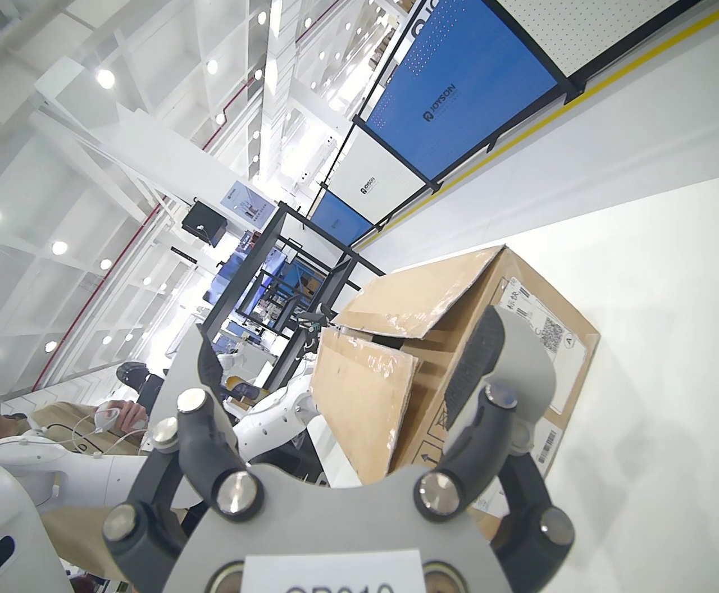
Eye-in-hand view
Report the point-to-point distance between the spot at [152, 178] and the box seen at [394, 303].
4.54 m
Answer this for the image: the spot at [566, 305] closer to the camera than the box seen at [394, 303]? Write 1 for yes and 0 for no.
1
What's the depth to the spot at [152, 178]?
3.55 m
What is the distance between the camera and the spot at [469, 185]?
2.37 m
